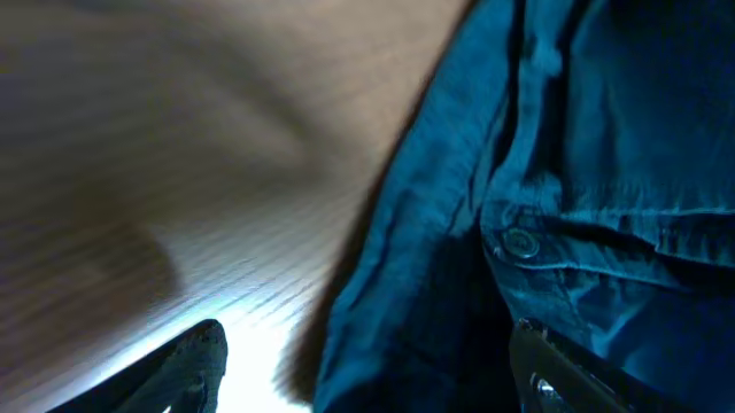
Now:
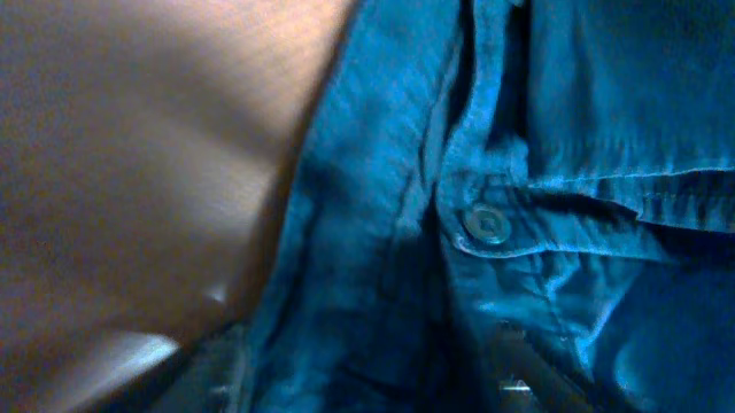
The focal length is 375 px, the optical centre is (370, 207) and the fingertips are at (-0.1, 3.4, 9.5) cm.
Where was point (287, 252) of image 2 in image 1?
[370, 250]
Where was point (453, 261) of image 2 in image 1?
[494, 267]
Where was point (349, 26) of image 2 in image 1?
[425, 93]
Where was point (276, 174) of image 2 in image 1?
[367, 193]
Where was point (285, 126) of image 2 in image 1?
[377, 158]
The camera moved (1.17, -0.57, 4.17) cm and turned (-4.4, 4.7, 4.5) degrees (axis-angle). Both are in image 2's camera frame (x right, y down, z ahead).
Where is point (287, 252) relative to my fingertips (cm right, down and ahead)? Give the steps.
Same point in image 1: (370, 250)
Lens distortion: small
Corrected for the turn = (370, 250) rotated by (4.4, -4.7, -4.5) degrees = (342, 222)
Disparity in x = 342 - 287 = 55 px
Pixels from centre = 342 - 370 = -28 px
Depth = (focal length × move right - pixels from centre × move ahead) / disparity = (375 × 1.17 - (-28) × 4.17) / 55 = (438.75 - (-116.76)) / 55 = 555.51 / 55 = 10.1 cm
Right of the camera = (x - centre x) × depth / focal length = (287 - 370) × 10.1 / 375 = -2.2 cm
Down from the camera = (y - centre y) × depth / focal length = (252 - 207) × 10.1 / 375 = 1.2 cm
Offset = (right, down, depth) - fingertips = (-2.2, 1.2, 10.1) - (-0.1, 3.4, 9.5) = (-2.1, -2.2, 0.6) cm
Would the fingertips close on that exact spot? maybe
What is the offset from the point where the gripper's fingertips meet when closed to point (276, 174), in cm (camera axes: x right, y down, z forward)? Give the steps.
Same point in image 1: (367, 193)
Lens distortion: small
Corrected for the turn = (367, 193) rotated by (4.4, -4.7, -4.5) degrees = (334, 165)
Disparity in x = 334 - 276 = 58 px
Pixels from centre = 334 - 370 = -36 px
Depth = (focal length × move right - pixels from centre × move ahead) / disparity = (375 × 1.17 - (-36) × 4.17) / 58 = (438.75 - (-150.12)) / 58 = 588.87 / 58 = 10.2 cm
Right of the camera = (x - centre x) × depth / focal length = (276 - 370) × 10.2 / 375 = -2.6 cm
Down from the camera = (y - centre y) × depth / focal length = (174 - 207) × 10.2 / 375 = -0.9 cm
Offset = (right, down, depth) - fingertips = (-2.6, -0.9, 10.2) - (-0.1, 3.4, 9.5) = (-2.5, -4.3, 0.7) cm
Would the fingertips close on that exact spot? no
